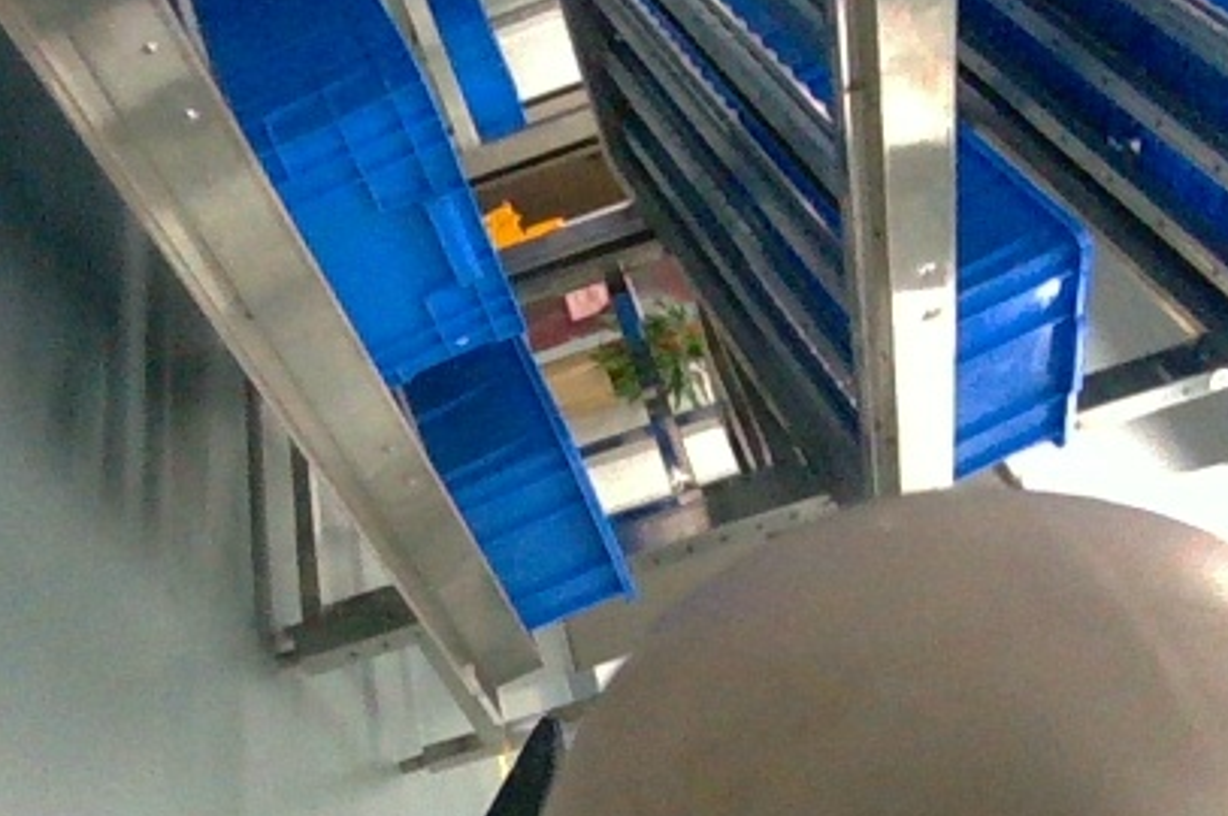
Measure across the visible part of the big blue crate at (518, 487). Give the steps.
Real span ~ 14.5 cm
Edge pixels: (463, 515), (579, 457)
Span in pixels = sqrt((579 - 463)**2 + (515 - 457)**2) = 130 px
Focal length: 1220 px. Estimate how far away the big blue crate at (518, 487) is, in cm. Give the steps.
Distance from the camera = focal length * real span / span in pixels = 1220 * 14.5 / 130 = 136.1 cm
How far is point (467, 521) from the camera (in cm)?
136.6
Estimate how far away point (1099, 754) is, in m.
0.074
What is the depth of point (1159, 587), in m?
0.082
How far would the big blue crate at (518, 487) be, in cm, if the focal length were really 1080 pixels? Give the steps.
Distance from the camera = focal length * real span / span in pixels = 1080 * 14.5 / 130 = 120.5 cm
